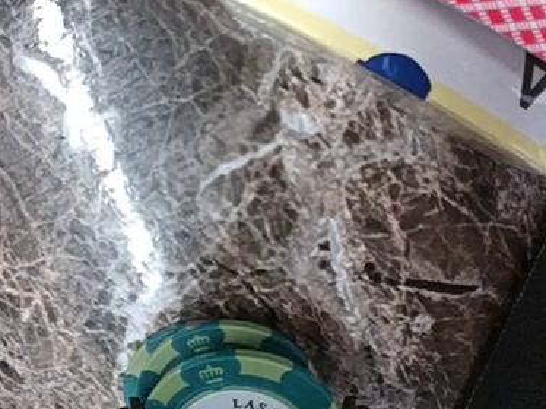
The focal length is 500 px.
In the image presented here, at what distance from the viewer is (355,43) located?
75 mm

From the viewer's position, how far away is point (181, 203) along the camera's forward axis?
101 millimetres

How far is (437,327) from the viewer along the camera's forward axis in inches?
4.18

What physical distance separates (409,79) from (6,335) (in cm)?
10.6

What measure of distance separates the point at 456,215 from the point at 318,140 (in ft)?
0.109

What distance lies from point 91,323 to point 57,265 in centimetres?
1.5

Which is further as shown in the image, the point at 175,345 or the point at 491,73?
the point at 175,345

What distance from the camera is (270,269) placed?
10.4cm

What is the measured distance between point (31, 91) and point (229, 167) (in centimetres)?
4.6

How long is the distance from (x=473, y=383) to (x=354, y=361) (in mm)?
31

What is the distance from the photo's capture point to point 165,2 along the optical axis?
93 mm

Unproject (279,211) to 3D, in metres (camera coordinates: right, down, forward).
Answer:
(0.001, 0.001, 0.101)

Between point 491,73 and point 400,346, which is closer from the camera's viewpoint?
point 491,73

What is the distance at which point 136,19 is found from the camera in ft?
0.306

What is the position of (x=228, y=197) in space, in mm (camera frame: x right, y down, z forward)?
(-9, -1, 101)

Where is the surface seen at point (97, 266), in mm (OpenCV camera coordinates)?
(-38, 14, 104)

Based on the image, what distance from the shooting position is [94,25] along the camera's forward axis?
0.093 meters

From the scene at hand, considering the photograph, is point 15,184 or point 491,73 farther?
point 15,184

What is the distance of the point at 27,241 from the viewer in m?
0.103

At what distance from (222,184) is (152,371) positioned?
0.041 meters

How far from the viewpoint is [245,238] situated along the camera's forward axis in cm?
10.2
